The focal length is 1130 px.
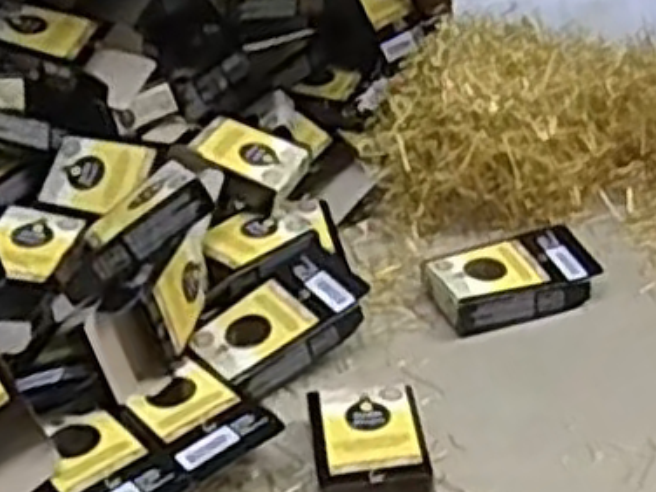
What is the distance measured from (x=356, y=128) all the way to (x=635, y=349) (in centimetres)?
25.5

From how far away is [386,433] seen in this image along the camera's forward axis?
554 mm

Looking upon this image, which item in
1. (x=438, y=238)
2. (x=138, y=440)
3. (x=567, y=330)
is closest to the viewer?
(x=138, y=440)

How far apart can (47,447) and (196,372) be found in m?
0.09

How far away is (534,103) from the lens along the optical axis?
72.5 cm

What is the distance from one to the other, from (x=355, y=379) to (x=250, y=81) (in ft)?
0.93

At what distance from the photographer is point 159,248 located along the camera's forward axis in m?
0.57

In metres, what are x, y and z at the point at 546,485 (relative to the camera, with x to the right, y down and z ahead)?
(0.109, 0.119, 0.548)

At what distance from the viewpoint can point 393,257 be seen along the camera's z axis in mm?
725

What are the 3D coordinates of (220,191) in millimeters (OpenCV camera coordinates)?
(-62, -32, 670)

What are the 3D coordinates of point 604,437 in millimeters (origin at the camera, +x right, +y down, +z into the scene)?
(145, 100, 577)

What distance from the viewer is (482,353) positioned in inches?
25.22

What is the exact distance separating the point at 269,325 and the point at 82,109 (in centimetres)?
18.5

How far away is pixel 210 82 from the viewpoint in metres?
0.77

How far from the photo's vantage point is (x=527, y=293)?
2.150ft

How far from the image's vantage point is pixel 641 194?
760mm

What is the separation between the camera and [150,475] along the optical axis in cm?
53.5

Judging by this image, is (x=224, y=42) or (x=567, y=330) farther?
(x=224, y=42)

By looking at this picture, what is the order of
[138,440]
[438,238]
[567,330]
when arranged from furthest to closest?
[438,238], [567,330], [138,440]

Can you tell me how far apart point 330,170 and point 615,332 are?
221mm

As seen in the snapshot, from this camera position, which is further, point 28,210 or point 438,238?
point 438,238

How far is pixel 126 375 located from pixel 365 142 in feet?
0.82

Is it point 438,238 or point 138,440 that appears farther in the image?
point 438,238
